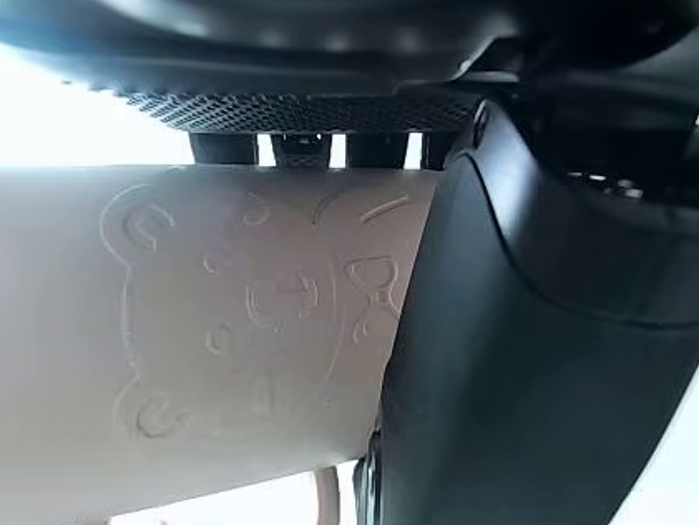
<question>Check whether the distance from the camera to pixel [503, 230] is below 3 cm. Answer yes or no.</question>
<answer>No.</answer>
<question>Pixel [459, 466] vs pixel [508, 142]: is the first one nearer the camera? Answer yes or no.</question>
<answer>No.</answer>
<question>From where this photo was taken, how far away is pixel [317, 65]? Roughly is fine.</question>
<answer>About 6 cm.</answer>
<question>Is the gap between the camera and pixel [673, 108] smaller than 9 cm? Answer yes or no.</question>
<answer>Yes.</answer>
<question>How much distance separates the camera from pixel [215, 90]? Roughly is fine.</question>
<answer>About 7 cm.</answer>
